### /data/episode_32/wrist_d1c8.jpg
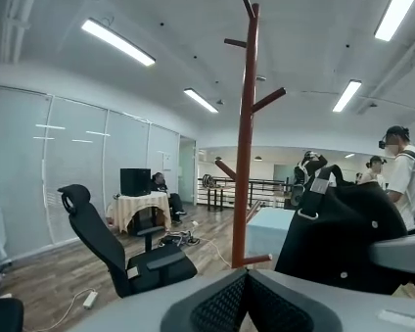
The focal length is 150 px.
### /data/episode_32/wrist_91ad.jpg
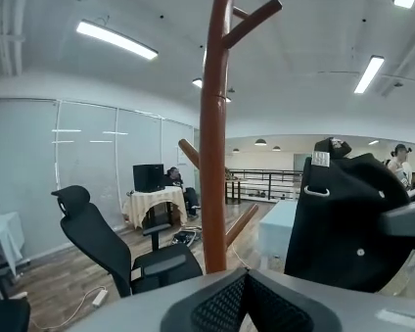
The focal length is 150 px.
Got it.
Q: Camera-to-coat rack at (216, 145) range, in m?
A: about 0.2 meters
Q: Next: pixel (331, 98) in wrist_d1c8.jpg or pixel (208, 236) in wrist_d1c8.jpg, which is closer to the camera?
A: pixel (208, 236) in wrist_d1c8.jpg
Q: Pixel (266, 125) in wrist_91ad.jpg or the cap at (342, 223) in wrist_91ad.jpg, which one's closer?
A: the cap at (342, 223) in wrist_91ad.jpg
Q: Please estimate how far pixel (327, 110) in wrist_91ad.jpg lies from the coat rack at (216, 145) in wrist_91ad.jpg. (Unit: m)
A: about 4.6 meters
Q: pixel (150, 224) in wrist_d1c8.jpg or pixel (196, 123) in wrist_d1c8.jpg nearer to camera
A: pixel (150, 224) in wrist_d1c8.jpg
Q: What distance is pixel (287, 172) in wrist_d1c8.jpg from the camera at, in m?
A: about 4.2 meters
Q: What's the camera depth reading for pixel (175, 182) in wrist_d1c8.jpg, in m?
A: about 4.6 meters
